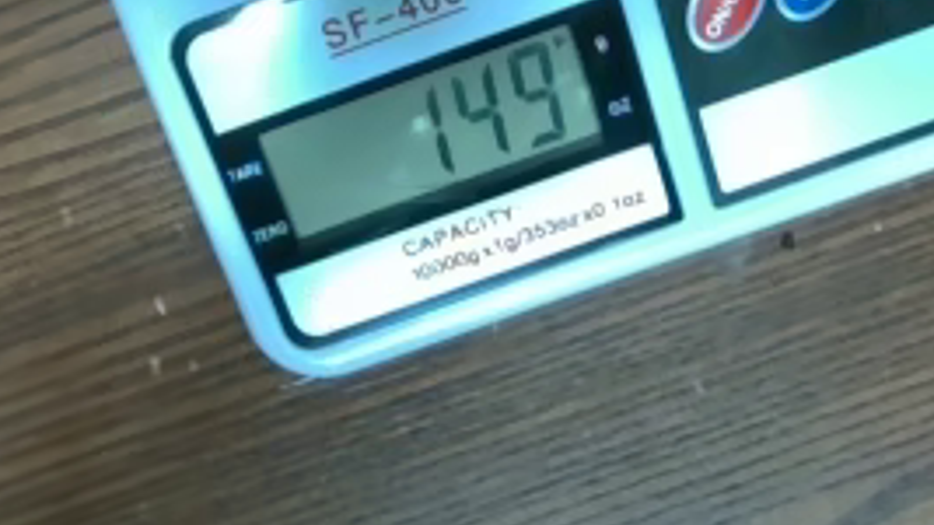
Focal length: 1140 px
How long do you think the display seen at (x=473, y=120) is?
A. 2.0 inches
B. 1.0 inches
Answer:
A.
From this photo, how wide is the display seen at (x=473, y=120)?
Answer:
0.7 inches.
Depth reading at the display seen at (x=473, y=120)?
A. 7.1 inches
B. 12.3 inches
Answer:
A.
